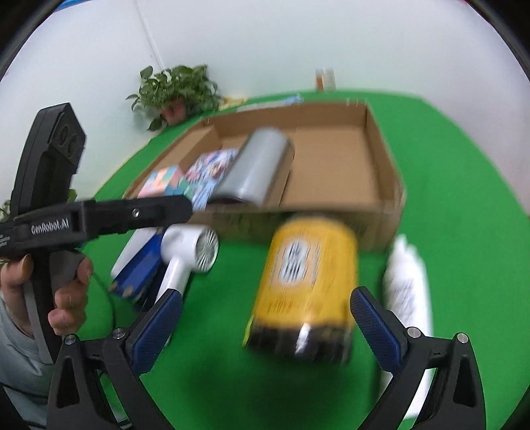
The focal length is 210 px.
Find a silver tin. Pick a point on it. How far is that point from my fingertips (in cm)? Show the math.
Where the fingertips would meet: pixel (266, 285), depth ≈ 12.9 cm
Silver tin: pixel (258, 169), depth ≈ 28.6 cm
Ahead = object depth - fingertip depth = 28.6 - 12.9 = 15.7 cm
Right of the fingertips ≈ -0.9 cm
Down from the fingertips ≈ -12.2 cm
Straight-line distance = √(ahead² + right² + down²) = √(15.7² + (-0.9)² + (-12.2)²) = 19.9 cm
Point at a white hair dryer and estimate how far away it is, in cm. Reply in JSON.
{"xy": [192, 251], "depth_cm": 25.0}
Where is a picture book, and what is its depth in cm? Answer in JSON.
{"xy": [212, 169], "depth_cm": 39.2}
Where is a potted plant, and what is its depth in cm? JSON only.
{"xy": [176, 93], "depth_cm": 82.3}
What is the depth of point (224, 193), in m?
0.274
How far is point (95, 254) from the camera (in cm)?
38.9
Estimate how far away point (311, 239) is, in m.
0.179
